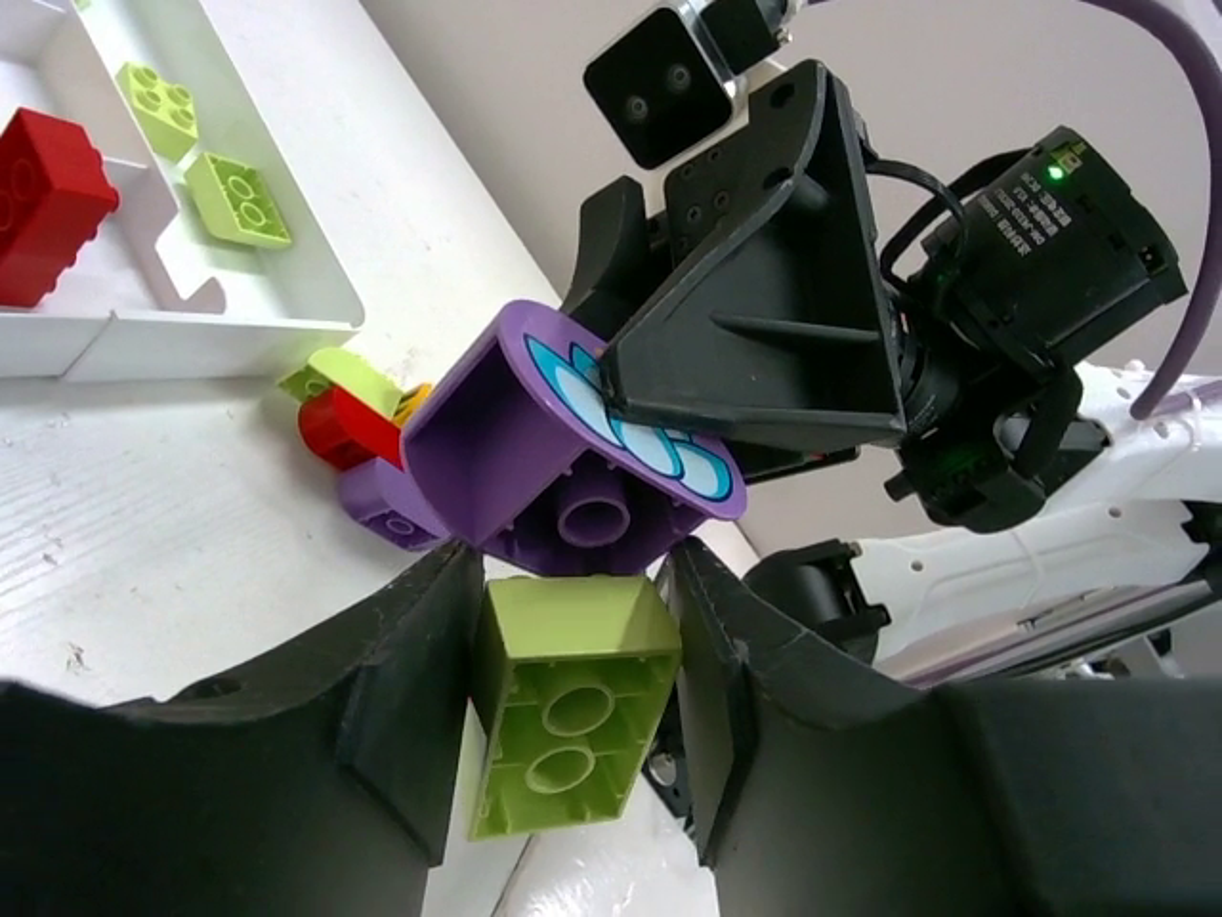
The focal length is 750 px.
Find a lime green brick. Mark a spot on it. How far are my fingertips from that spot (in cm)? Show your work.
Where the fingertips would meet: pixel (585, 550), depth ≈ 14.9 cm
Lime green brick: pixel (575, 654), depth ≈ 11.8 cm
Forward = object depth - fingertip depth = 11.8 - 14.9 = -3.1 cm
Right of the fingertips ≈ 0.0 cm
Down from the fingertips ≈ 1.3 cm
Total distance = √(forward² + right² + down²) = √((-3.1)² + 0.0² + 1.3²) = 3.4 cm
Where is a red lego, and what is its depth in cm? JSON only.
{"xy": [58, 195], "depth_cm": 23.4}
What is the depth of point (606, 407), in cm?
14.0
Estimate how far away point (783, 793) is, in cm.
6.3
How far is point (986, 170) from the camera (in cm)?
24.2
